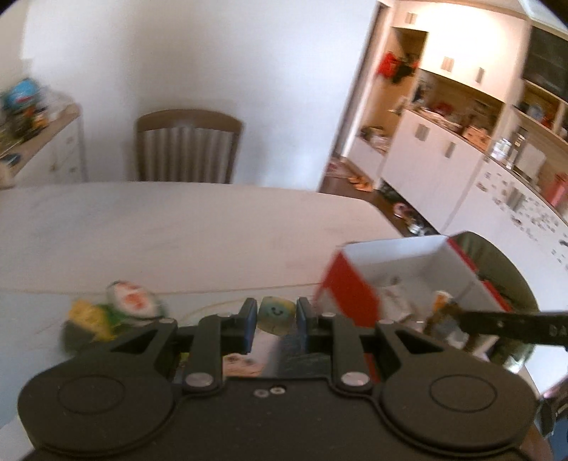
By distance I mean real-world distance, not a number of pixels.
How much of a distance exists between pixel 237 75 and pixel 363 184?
1989 millimetres

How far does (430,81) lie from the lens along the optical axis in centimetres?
193.1

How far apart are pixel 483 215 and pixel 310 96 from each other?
1.51 meters

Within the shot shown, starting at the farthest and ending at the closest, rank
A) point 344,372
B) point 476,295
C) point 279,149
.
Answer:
point 279,149 → point 476,295 → point 344,372

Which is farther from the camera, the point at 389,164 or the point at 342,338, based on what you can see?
the point at 389,164

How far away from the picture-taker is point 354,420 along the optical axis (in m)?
0.05

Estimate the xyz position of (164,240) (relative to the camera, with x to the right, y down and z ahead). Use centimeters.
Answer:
(-19.0, -0.2, 41.3)

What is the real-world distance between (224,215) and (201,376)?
1.505 ft

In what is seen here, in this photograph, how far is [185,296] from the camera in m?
0.34

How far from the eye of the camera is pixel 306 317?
11.3cm

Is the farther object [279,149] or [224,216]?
[279,149]

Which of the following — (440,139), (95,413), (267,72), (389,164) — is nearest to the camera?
(95,413)

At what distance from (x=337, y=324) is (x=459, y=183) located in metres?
2.20

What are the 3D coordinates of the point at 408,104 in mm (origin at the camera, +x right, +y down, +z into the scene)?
(1259, -1341, 2105)

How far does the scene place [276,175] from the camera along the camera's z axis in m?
1.39

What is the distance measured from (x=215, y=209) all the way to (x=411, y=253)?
378 millimetres

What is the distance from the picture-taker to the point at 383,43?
214.2 centimetres

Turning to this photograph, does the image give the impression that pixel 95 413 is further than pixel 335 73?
No

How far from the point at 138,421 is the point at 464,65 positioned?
254.9cm

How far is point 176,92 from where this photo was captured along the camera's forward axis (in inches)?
37.18

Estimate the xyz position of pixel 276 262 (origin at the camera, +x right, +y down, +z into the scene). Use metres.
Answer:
(-0.004, 0.033, 0.439)

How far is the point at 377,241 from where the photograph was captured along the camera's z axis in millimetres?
357

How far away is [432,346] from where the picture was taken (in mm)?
74
